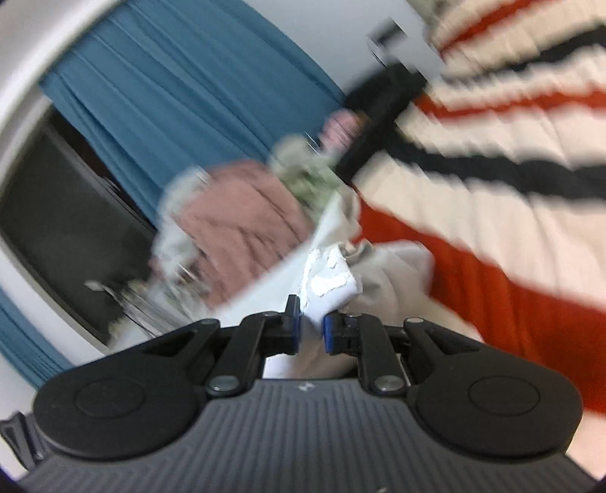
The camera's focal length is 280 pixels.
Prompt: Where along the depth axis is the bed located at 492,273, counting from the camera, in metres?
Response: approximately 0.26 meters

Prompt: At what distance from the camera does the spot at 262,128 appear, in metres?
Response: approximately 1.64 meters

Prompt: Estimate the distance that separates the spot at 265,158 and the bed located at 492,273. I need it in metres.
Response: approximately 1.56 meters

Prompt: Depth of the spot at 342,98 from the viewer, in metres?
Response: approximately 1.67 meters

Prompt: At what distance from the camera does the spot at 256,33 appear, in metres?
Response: approximately 1.54 meters

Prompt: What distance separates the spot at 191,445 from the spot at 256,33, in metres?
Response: approximately 2.10 meters

